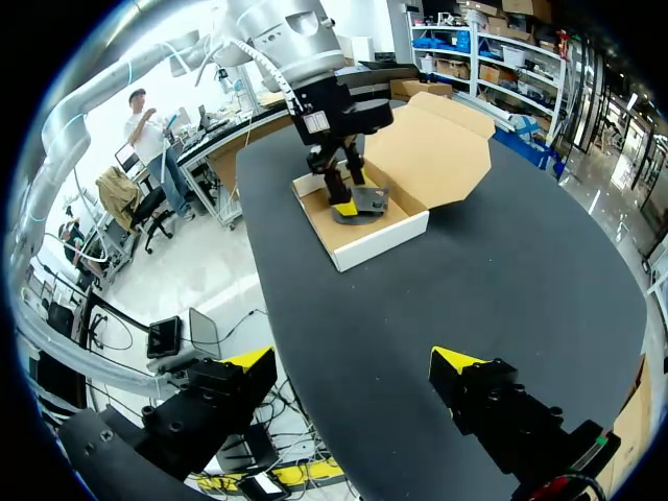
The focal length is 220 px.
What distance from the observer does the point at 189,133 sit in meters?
1.429

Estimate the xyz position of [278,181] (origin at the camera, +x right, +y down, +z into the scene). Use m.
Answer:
(-0.165, -0.198, 0.460)

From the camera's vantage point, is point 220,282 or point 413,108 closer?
point 413,108

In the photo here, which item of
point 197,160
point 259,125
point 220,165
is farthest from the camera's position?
point 220,165

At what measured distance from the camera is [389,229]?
275 mm

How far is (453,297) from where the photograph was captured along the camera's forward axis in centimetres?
25.2

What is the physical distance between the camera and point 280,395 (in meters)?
0.787

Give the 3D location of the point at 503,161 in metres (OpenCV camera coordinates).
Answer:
(0.390, -0.268, 0.408)

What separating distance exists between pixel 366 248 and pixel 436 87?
84.64 inches

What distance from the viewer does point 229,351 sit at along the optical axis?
3.038 feet

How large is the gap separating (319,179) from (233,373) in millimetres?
379

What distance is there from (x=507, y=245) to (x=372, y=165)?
27.2 centimetres

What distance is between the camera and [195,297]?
4.182 ft

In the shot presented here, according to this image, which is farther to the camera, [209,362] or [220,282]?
[220,282]

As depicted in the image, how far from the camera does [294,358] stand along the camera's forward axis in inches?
9.51

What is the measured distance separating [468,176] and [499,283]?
0.493ft

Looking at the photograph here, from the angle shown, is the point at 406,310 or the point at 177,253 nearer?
the point at 406,310

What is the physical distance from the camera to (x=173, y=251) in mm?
1654

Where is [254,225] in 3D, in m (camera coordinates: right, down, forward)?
(-0.181, -0.078, 0.384)

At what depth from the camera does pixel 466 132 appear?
0.823 ft

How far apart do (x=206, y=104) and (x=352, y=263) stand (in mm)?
3014

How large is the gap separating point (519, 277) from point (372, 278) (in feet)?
0.721

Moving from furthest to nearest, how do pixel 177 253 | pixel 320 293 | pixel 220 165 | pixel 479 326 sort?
pixel 177 253 > pixel 220 165 > pixel 320 293 > pixel 479 326
